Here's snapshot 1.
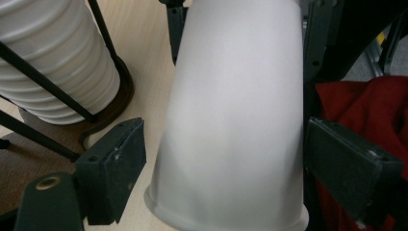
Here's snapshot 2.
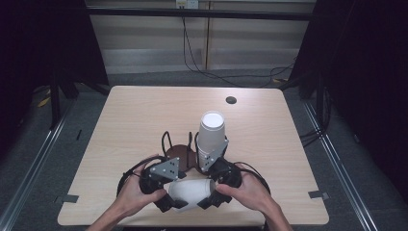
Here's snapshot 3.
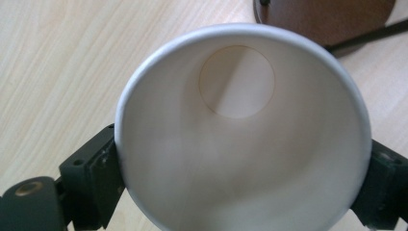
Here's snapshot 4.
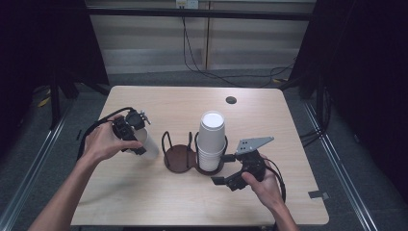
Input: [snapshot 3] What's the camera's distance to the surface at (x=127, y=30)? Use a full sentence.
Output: Seen from the camera, the surface at (x=127, y=30) lies at a depth of 20 cm.
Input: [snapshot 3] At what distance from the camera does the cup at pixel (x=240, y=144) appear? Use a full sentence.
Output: The camera is separated from the cup at pixel (x=240, y=144) by 13 cm.
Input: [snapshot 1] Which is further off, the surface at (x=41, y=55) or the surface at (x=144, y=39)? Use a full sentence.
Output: Of the surface at (x=41, y=55) and the surface at (x=144, y=39), the one farther from the camera is the surface at (x=144, y=39).
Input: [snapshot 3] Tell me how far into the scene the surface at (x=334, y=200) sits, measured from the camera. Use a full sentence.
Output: In camera coordinates, the surface at (x=334, y=200) has a depth of 7 cm.
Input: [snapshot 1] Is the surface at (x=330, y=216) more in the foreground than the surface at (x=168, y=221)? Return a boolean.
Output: false
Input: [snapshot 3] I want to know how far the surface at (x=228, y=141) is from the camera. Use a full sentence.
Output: The surface at (x=228, y=141) sits 14 cm from the camera.
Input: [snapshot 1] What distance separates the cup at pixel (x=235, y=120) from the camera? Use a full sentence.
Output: From the look of it, the cup at pixel (x=235, y=120) is 7 cm from the camera.
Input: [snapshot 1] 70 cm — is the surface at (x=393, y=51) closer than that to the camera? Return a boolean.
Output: false
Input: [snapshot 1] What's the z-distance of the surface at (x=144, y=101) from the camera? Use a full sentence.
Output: The distance between the lens and the surface at (x=144, y=101) is 22 cm.
